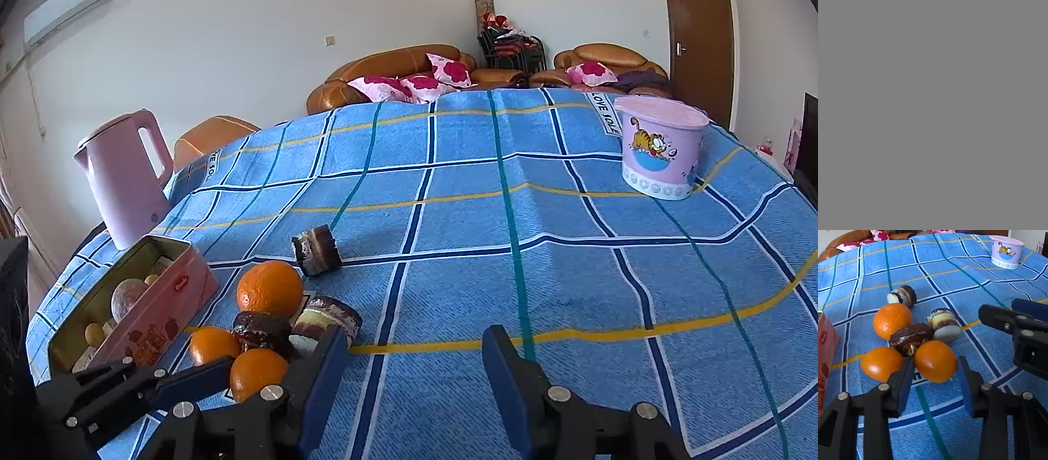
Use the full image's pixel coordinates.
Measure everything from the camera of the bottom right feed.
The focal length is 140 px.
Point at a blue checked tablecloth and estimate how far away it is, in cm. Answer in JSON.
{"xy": [985, 278], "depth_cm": 25.0}
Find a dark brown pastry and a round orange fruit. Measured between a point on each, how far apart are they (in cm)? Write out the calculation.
Dark brown pastry: pixel (910, 338), depth ≈ 12.6 cm
Round orange fruit: pixel (935, 363), depth ≈ 10.9 cm
Difference across the image ≈ 2.9 cm
Depth difference = 12.6 - 10.9 = 1.7 cm
Straight-line distance = √(difference across the image² + depth difference²) = √(2.9² + 1.7²) = 3.4 cm
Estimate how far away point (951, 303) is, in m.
0.209
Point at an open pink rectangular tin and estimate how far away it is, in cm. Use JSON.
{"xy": [818, 356], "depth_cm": 11.1}
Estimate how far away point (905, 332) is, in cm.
12.7
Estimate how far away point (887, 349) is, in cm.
12.1
